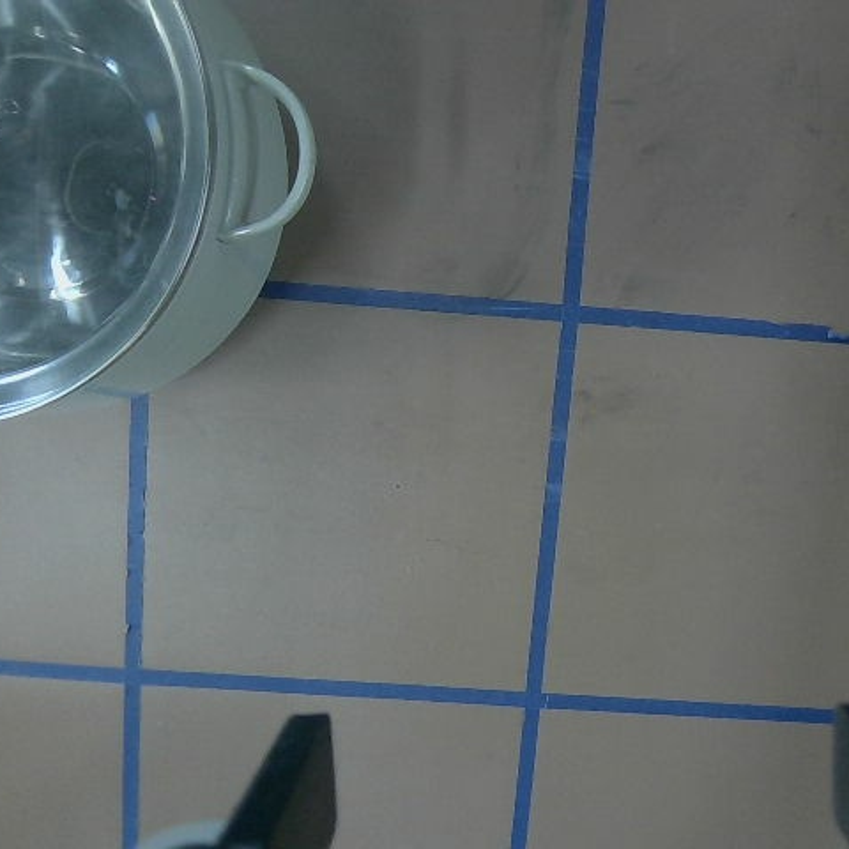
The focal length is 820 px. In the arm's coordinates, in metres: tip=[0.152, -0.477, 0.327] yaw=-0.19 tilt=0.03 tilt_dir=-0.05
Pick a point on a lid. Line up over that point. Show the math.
Lid: pixel (76, 105)
Going straight down, the gripper lands at: (520, 473)
Offset right in the picture ≈ -0.220 m
Offset up in the picture ≈ 0.198 m
Picture right, in the arm's axes = (cos(yaw), sin(yaw)) = (cos(-0.19), sin(-0.19)) = (0.982, -0.189)
Picture up, in the arm's axes = (-sin(yaw), cos(yaw)) = (0.189, 0.982)
Move = offset right * picture right + offset up * picture up = -0.220 * (0.982, -0.189) + 0.198 * (0.189, 0.982) = (-0.179, 0.236) m
New position = tip + move = (0.152, -0.477) + (-0.179, 0.236) = (-0.027, -0.241) m
Length of the move = sqrt((-0.179)^2 + 0.236^2) = 0.296 m
Already lined up (within 0.02 m)? 0.296 >= 0.02, so no
